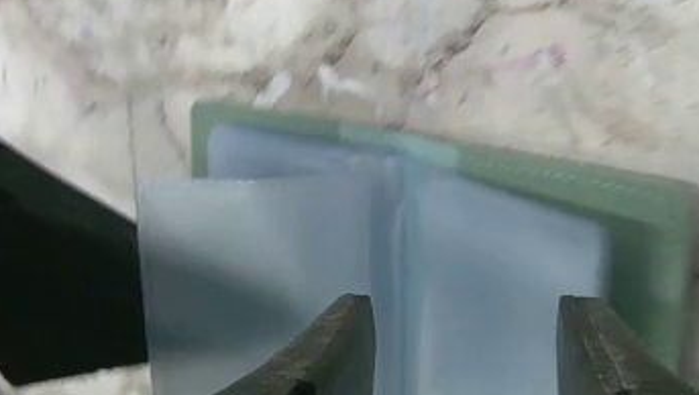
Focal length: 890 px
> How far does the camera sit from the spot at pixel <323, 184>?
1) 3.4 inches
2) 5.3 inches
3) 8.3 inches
3) 8.3 inches
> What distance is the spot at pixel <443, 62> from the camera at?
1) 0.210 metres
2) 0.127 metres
1) 0.210 metres
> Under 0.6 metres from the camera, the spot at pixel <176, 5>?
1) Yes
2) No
1) Yes
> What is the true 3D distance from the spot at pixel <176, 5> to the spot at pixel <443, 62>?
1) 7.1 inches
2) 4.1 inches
2) 4.1 inches
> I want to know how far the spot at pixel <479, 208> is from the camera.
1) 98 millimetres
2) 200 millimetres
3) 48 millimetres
2) 200 millimetres
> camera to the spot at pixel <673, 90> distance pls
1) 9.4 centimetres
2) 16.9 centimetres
2) 16.9 centimetres
